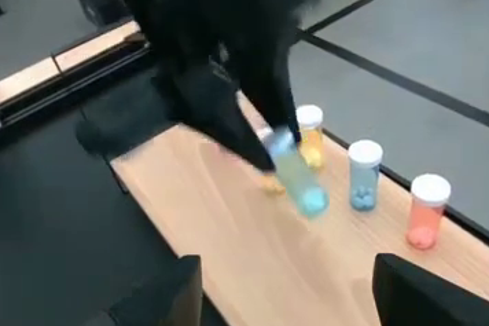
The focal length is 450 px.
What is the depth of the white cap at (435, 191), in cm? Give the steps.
Real span ≈ 2.7 cm
Opposite edges: (416, 179), (448, 200)
Apparent span = √((448 − 416)² + (200 − 179)²) = 38 px
Depth = focal length × real span ÷ apparent span = 450 × 2.7 ÷ 38 = 32.0 cm
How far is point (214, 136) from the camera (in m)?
0.272
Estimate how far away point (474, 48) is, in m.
2.075
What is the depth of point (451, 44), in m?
2.124
